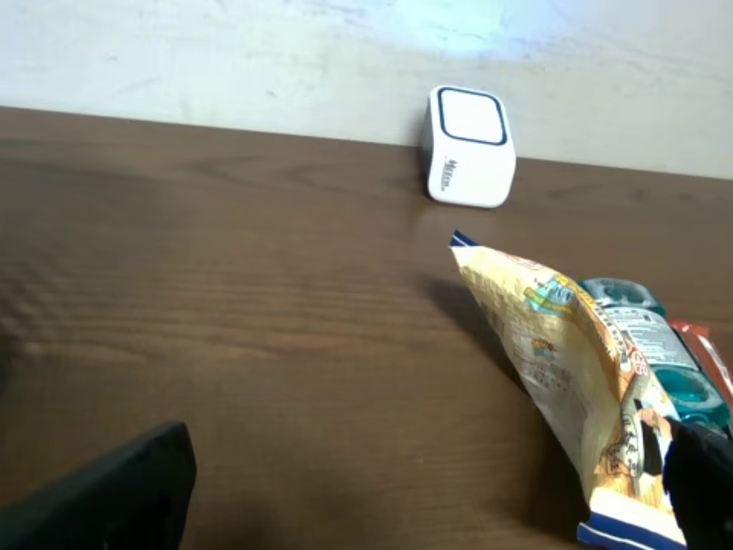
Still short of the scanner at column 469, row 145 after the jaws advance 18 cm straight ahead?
Yes

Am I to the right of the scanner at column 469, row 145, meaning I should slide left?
No

